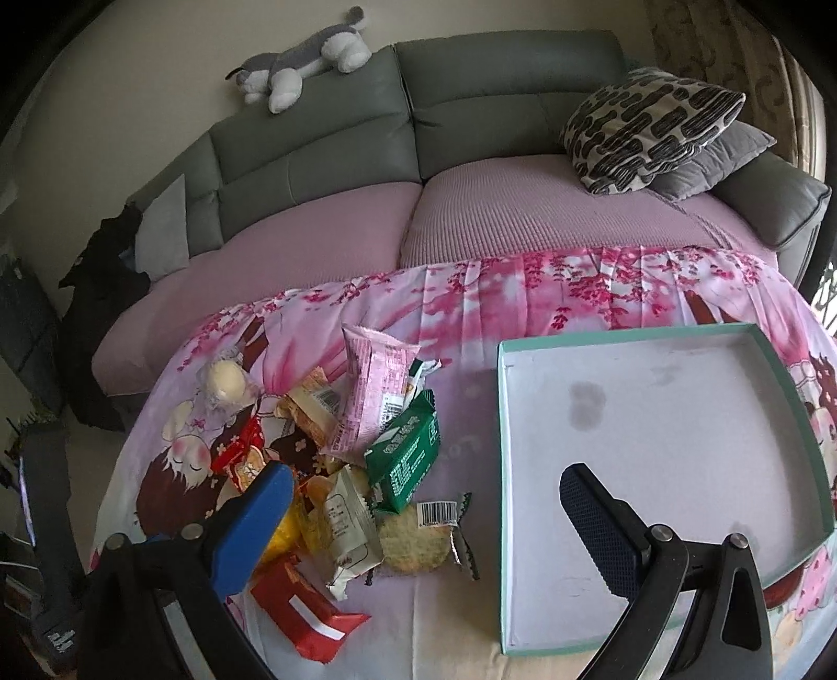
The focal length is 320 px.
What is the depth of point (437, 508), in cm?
19.5
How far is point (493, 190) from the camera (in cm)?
55.0
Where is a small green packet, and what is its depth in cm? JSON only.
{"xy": [399, 459], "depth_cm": 18.5}
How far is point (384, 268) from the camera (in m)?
0.52
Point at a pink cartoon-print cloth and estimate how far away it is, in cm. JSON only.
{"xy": [431, 624], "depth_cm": 15.8}
